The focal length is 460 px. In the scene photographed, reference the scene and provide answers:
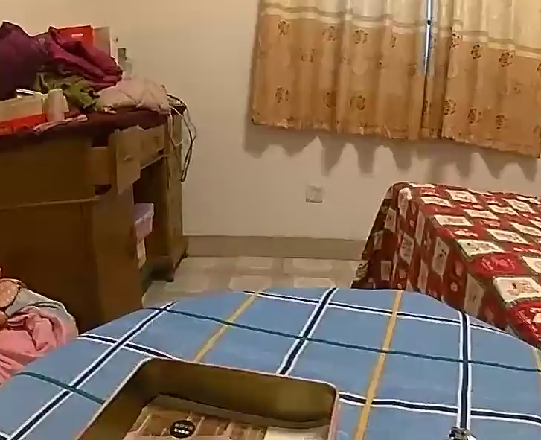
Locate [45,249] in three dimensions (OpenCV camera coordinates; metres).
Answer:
(-0.627, 0.050, 1.178)

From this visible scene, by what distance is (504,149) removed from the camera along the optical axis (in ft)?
6.967

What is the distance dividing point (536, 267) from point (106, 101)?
4.520 feet

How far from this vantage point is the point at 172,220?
6.848ft

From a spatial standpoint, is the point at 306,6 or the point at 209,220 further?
the point at 209,220

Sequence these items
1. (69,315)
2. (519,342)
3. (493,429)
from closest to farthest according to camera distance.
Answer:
1. (493,429)
2. (519,342)
3. (69,315)

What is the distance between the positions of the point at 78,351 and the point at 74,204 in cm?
84.6

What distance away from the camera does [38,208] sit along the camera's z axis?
1149 mm

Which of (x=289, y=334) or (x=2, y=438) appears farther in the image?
(x=289, y=334)

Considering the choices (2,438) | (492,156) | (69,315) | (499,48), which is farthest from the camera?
(492,156)

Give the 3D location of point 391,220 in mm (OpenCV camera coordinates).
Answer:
(380, -8, 1421)

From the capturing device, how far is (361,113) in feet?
7.003

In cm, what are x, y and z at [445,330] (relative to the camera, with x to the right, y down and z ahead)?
(18.1, 10.8, 44.0)

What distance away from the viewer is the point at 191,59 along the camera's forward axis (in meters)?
2.141

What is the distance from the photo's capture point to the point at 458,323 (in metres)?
0.451

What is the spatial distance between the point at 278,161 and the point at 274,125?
200 mm

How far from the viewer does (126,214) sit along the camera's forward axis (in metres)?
1.391

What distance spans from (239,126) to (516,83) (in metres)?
1.398

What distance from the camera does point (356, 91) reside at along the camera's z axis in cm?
210.5

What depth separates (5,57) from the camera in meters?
1.156

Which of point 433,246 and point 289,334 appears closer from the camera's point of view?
point 289,334

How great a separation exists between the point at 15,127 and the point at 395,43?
1672 mm

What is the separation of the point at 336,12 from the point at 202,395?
2073 mm
